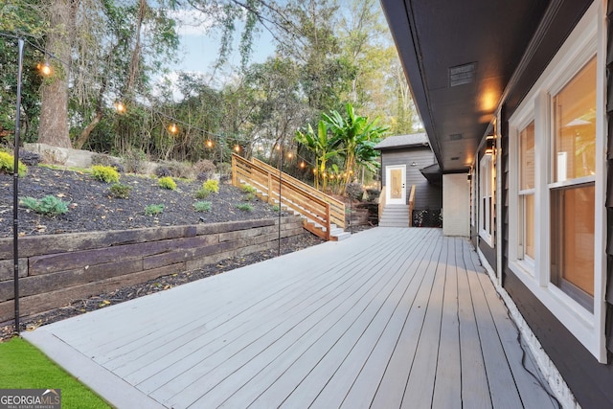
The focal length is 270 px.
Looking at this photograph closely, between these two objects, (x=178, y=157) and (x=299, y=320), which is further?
(x=178, y=157)

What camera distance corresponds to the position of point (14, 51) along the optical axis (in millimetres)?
6406

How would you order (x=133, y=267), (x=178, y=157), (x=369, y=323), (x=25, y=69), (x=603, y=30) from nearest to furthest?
(x=603, y=30), (x=369, y=323), (x=133, y=267), (x=25, y=69), (x=178, y=157)

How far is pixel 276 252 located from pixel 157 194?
8.31 feet

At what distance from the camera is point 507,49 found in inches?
77.9

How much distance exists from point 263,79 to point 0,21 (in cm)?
794

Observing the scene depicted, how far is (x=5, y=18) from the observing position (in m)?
4.46

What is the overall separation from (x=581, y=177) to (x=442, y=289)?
223cm

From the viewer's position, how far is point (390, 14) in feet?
5.08

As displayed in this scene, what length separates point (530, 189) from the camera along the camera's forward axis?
235 centimetres

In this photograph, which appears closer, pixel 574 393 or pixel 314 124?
pixel 574 393

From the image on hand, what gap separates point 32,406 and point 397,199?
44.3 ft

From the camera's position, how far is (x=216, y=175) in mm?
8906

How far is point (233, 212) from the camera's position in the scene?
229 inches

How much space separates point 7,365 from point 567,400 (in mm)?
3214

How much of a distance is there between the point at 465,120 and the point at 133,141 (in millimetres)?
9227

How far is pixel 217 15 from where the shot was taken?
6.94m

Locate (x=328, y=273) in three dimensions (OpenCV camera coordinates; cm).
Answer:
(32, 103, 400)

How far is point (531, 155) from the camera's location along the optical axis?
2439 millimetres

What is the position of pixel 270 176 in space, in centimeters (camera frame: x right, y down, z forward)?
(-109, -84, 814)

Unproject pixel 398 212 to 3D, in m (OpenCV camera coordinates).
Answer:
(4.17, 0.35, 12.09)

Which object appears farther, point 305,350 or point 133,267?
point 133,267

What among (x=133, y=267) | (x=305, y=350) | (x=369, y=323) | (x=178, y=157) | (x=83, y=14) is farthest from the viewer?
(x=178, y=157)
